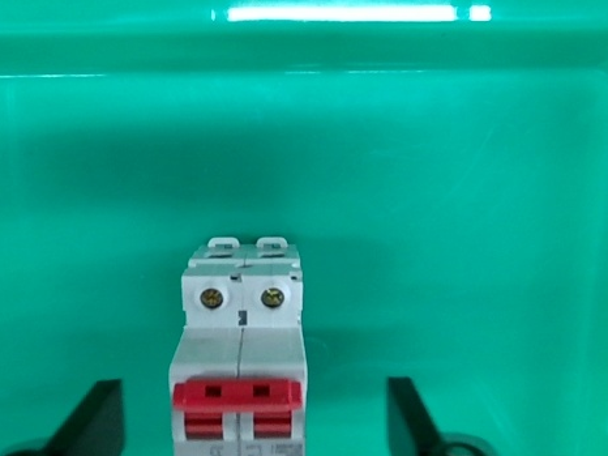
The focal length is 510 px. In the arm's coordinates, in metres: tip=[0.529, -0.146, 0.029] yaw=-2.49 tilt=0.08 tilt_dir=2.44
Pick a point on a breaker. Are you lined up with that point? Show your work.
Breaker: pixel (240, 395)
Where the gripper would land: (254, 392)
Error right in the image ≈ -0.002 m
Error up in the image ≈ 0.018 m
Image right, in the arm's axes = (cos(yaw), sin(yaw)) = (cos(-2.49), sin(-2.49)) = (-0.795, -0.606)
Image up, in the arm's axes = (-sin(yaw), cos(yaw)) = (0.606, -0.795)
Move = error right · image right + error up · image up = -0.002 · (-0.795, -0.606) + 0.018 · (0.606, -0.795) = (0.012, -0.013) m
Target = tip + move = (0.529, -0.146) + (0.012, -0.013) = (0.541, -0.159) m
Length of the move = √(0.012² + (-0.013)²) = 0.018 m
Lined up (within 0.02 m)? 0.018 < 0.02, so yes
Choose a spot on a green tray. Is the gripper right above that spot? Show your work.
Green tray: pixel (286, 4)
Where the gripper would land: (254, 392)
Error right in the image ≈ 0.012 m
Error up in the image ≈ 0.119 m
Image right, in the arm's axes = (cos(yaw), sin(yaw)) = (cos(-2.49), sin(-2.49)) = (-0.795, -0.606)
Image up, in the arm's axes = (-sin(yaw), cos(yaw)) = (0.606, -0.795)
Move = error right · image right + error up · image up = 0.012 · (-0.795, -0.606) + 0.119 · (0.606, -0.795) = (0.063, -0.102) m
Target = tip + move = (0.529, -0.146) + (0.063, -0.102) = (0.592, -0.248) m
Length of the move = √(0.063² + (-0.102)²) = 0.120 m
Lined up (within 0.02 m)? 0.120 ≥ 0.02, so no
